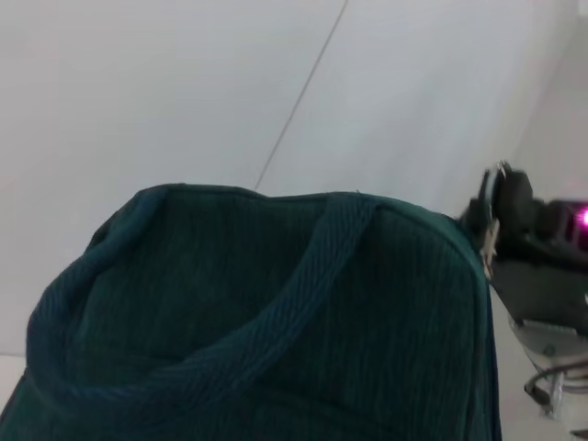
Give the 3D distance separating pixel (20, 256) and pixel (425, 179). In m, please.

0.796

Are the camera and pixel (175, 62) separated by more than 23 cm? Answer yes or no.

yes

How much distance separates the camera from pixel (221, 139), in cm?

58.8

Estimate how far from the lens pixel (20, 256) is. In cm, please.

45.7

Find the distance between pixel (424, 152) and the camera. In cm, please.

102.5

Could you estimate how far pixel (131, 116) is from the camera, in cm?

49.0

